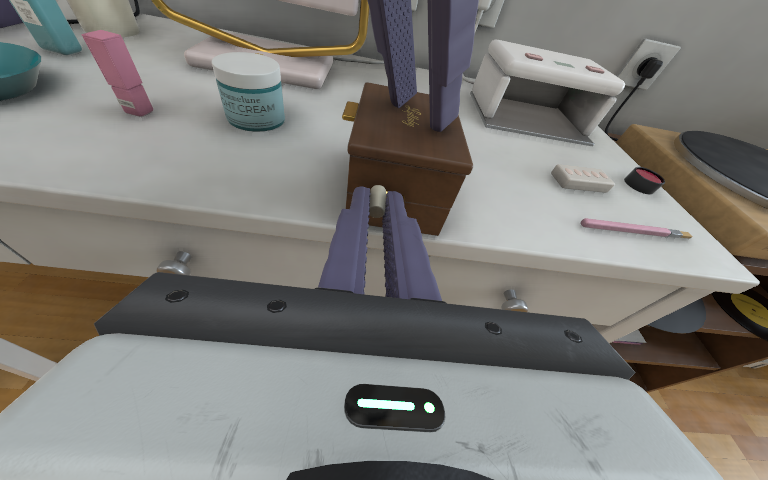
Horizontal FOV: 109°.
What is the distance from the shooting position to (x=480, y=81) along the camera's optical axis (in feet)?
1.596

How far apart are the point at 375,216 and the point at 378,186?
24 millimetres

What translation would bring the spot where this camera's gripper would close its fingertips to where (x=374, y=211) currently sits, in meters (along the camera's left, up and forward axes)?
(0.001, -0.007, -0.016)

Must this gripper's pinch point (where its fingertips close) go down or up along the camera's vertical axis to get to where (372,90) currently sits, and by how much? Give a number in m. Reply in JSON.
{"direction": "up", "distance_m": 0.116}

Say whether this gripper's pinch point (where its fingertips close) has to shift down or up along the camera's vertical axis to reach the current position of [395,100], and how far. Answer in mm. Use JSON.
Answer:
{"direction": "up", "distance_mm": 94}

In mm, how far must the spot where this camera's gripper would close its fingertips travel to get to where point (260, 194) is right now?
124

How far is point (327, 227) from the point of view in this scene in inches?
9.81

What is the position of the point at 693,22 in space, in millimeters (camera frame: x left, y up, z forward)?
(-607, 427, 540)

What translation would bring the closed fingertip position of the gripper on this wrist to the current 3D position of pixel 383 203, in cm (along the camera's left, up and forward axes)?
(-0.5, -0.1, -1.4)

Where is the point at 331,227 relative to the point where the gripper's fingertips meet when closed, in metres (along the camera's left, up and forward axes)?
(0.042, -0.015, 0.043)

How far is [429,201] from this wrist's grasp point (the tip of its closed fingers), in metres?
0.050

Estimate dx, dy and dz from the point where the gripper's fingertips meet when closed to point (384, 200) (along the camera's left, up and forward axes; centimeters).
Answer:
(-0.6, 0.1, -1.1)

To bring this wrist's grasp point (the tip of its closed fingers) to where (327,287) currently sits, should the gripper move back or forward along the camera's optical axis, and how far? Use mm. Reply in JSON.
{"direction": "back", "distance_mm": 110}

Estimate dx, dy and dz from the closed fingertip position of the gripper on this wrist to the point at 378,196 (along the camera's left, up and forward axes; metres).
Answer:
(-0.002, 0.004, -0.013)

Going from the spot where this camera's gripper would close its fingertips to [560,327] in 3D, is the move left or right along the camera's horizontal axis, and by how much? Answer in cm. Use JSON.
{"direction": "right", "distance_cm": 5.8}

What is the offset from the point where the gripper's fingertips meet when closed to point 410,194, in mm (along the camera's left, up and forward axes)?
(-27, 11, 19)

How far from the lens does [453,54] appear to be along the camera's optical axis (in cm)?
16.6

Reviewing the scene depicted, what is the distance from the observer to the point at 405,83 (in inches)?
9.08
